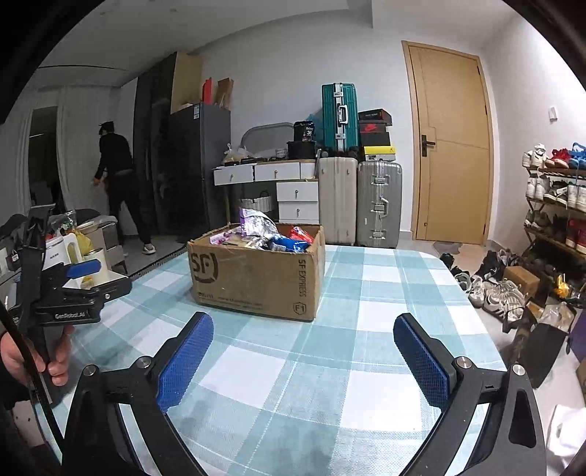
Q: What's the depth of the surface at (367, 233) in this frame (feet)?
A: 6.2 feet
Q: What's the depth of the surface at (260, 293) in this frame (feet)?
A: 1.0 feet
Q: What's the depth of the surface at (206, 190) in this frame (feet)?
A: 7.0 feet
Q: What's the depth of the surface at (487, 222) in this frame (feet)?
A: 6.7 feet
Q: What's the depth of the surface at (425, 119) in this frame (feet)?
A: 6.2 feet
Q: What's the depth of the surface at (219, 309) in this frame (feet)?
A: 1.1 feet
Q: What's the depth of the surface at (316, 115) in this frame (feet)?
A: 7.0 feet
